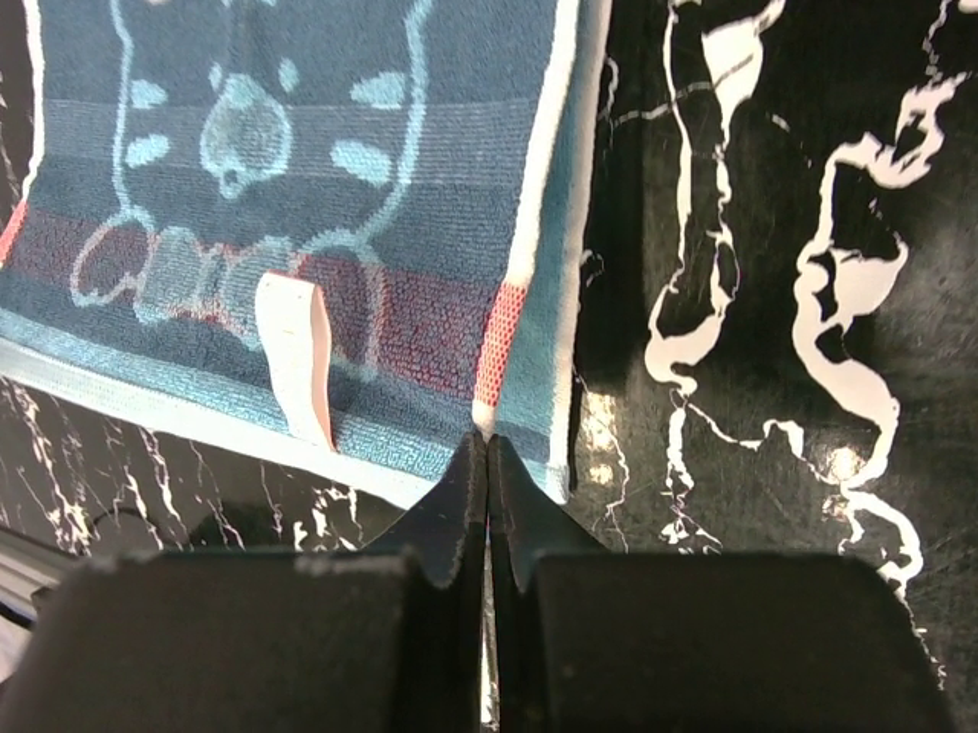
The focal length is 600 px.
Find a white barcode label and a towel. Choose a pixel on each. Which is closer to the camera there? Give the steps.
White barcode label: pixel (291, 309), depth ≈ 14.1 cm
Towel: pixel (385, 153), depth ≈ 18.1 cm
Comparison: 14.1 < 18.1
Closer to the camera: white barcode label
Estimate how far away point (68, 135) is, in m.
0.250
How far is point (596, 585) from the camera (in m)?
0.033
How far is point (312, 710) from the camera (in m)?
0.029
